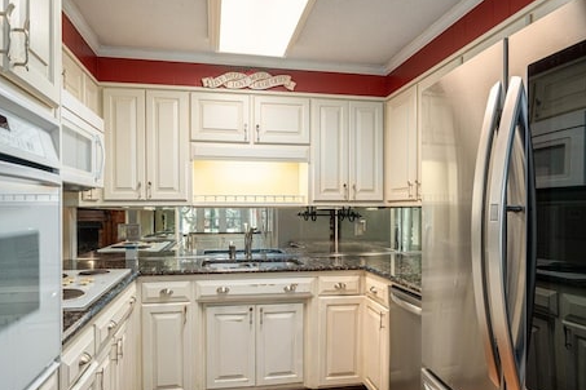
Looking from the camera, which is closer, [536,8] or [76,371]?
[76,371]

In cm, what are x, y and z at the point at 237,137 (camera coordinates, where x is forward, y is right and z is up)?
(295, -44, 44)

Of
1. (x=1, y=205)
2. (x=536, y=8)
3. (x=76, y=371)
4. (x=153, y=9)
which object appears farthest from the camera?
(x=153, y=9)

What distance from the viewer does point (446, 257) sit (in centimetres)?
128

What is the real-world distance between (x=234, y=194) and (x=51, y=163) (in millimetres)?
2164

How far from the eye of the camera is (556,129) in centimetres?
89

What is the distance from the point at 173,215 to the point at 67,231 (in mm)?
776

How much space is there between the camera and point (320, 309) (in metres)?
2.64

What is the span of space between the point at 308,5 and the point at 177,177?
1.49 metres

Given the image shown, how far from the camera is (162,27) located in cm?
254

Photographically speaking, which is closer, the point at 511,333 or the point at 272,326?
the point at 511,333

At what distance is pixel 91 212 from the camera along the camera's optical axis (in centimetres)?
281

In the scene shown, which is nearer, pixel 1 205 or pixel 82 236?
pixel 1 205

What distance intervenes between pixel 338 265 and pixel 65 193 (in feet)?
6.07

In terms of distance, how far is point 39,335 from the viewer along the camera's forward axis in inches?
35.1

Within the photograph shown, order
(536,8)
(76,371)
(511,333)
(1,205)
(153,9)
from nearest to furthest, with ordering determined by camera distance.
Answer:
(1,205) < (511,333) < (76,371) < (536,8) < (153,9)

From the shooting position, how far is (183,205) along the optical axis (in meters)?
2.87

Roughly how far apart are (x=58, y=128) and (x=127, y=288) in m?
1.32

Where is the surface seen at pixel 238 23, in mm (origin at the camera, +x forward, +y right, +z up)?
(2531, -364, 1122)

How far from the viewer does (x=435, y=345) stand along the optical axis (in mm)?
1347

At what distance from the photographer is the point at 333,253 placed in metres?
3.27

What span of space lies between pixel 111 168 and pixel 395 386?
241 cm

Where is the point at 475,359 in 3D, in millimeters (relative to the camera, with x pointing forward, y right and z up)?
(1116, 541, -494)
